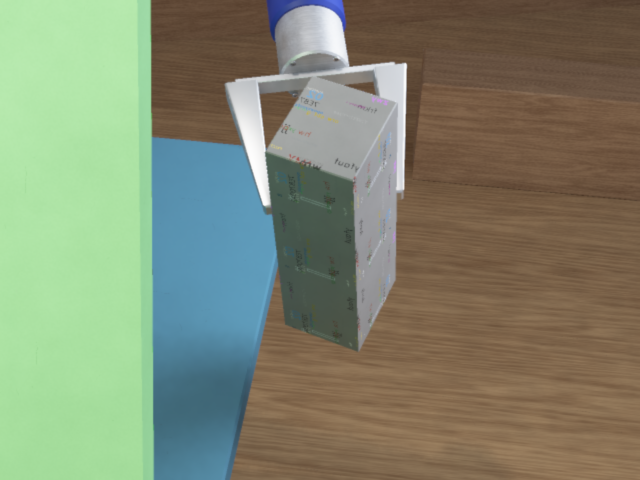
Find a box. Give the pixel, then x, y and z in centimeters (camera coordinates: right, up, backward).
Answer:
(335, 210), at (1.0, 1.9, -82.6)

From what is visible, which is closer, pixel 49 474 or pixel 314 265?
pixel 49 474

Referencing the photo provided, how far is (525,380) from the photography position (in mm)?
2385

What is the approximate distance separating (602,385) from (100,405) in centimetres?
203.1

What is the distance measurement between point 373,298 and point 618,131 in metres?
2.148

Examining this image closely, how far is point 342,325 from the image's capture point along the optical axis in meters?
0.941

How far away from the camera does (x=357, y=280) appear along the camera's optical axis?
0.885 metres

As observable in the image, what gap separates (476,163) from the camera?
119.78 inches

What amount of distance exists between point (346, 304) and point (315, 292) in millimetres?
25

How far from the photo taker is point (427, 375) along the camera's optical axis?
2380mm

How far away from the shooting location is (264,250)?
3.832 ft

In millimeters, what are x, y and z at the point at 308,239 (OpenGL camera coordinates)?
(-8, 0, -868)

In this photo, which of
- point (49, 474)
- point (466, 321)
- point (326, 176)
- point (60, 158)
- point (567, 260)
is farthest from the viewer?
point (567, 260)

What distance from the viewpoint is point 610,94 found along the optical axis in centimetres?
296.3

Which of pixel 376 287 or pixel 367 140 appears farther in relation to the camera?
pixel 376 287

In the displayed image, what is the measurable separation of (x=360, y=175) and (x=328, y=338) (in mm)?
202

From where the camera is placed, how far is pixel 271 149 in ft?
2.655

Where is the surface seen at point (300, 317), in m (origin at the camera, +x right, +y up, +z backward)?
(-0.015, -0.059, -0.960)
